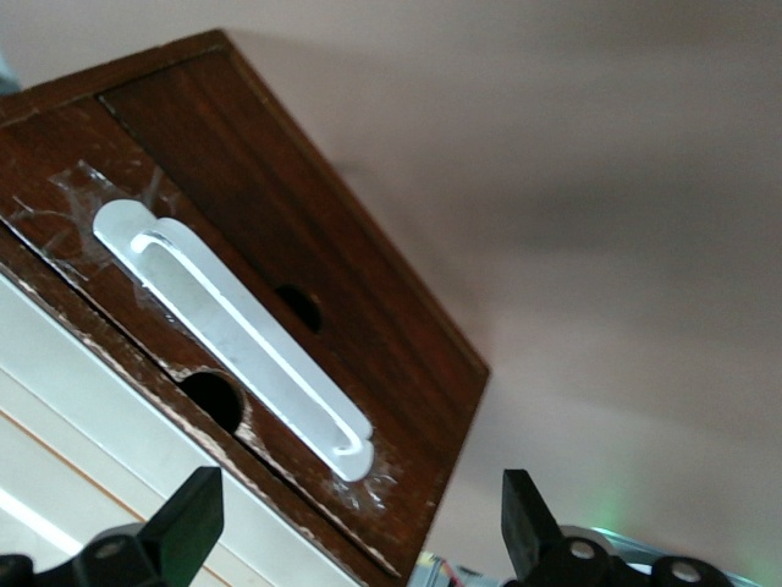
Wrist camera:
Depth aside, aligning with the long white loop handle needs a move of 8 cm to the left and 1 cm up.
Counting only the direction the gripper points, the long white loop handle is ahead of the jaw tips by 10 cm.
